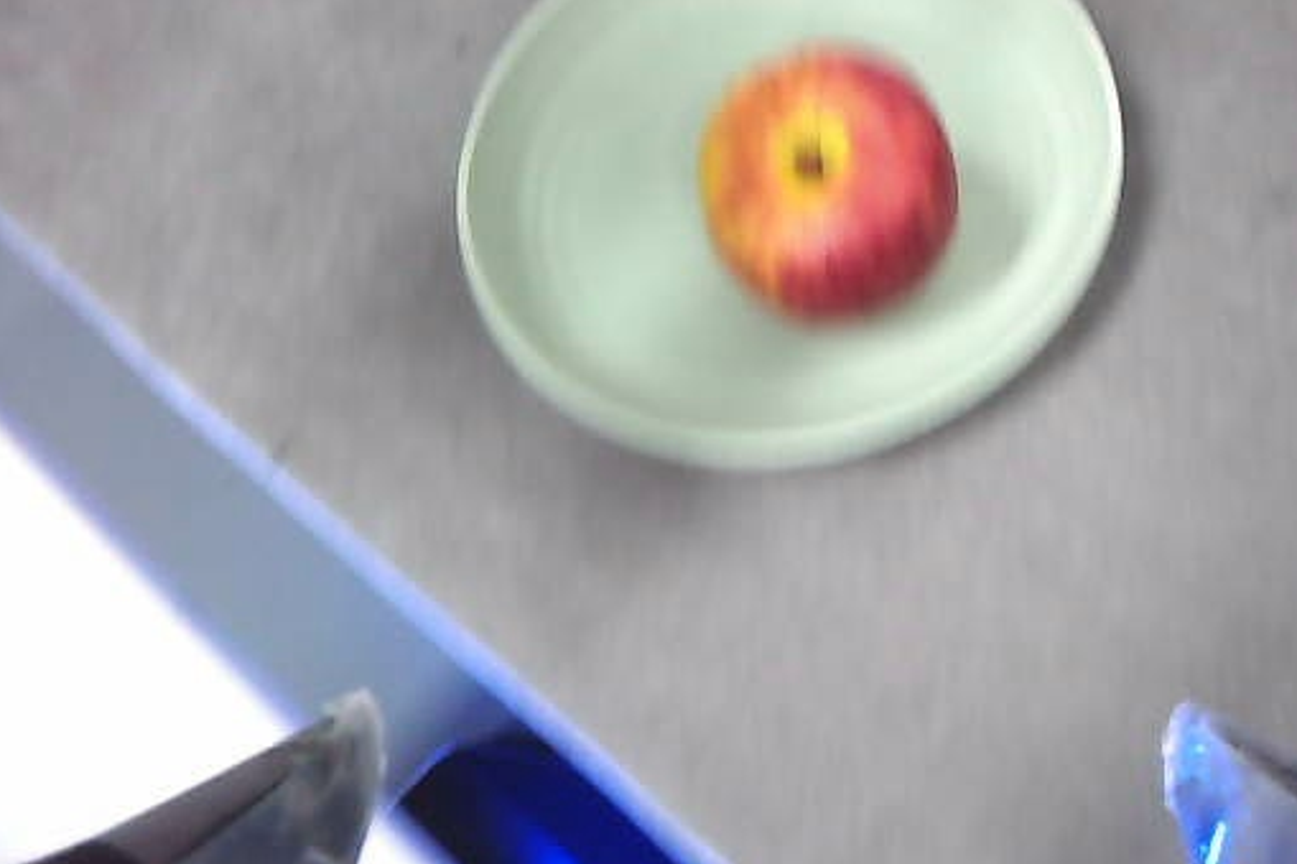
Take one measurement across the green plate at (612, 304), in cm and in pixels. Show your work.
Real span ≈ 19.5 cm
Edges: (459, 188), (1117, 188)
Apparent span = 1117 - 459 = 658 px
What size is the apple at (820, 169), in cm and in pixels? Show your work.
Real span ≈ 6.8 cm
Edges: (767, 63), (886, 301)
Apparent span = √((886 - 767)² + (301 - 63)²) = 266 px
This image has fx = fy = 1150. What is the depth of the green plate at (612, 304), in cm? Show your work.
Distance from the camera = focal length · real span / apparent span = 1150 · 19.5 / 658 = 34.1 cm
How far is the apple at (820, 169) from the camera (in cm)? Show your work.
Distance from the camera = focal length · real span / apparent span = 1150 · 6.8 / 266 = 29.4 cm
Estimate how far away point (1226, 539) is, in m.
0.313
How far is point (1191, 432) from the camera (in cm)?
32.4
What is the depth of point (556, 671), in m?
0.328
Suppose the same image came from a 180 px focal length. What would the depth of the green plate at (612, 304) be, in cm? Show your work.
Distance from the camera = focal length · real span / apparent span = 180 · 19.5 / 658 = 5.3 cm
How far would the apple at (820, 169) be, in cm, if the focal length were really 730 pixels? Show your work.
Distance from the camera = focal length · real span / apparent span = 730 · 6.8 / 266 = 18.7 cm
